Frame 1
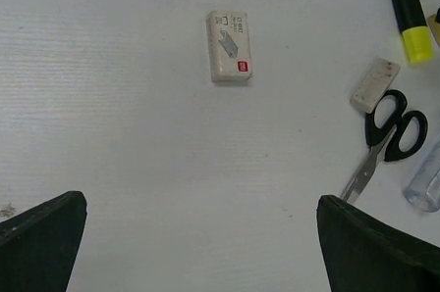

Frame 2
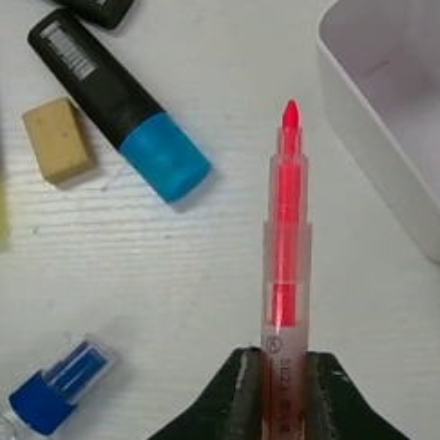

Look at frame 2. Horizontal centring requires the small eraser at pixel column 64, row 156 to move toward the right.
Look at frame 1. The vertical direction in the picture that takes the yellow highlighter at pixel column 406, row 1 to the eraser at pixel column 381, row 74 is down.
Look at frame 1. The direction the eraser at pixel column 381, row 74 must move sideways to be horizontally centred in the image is left.
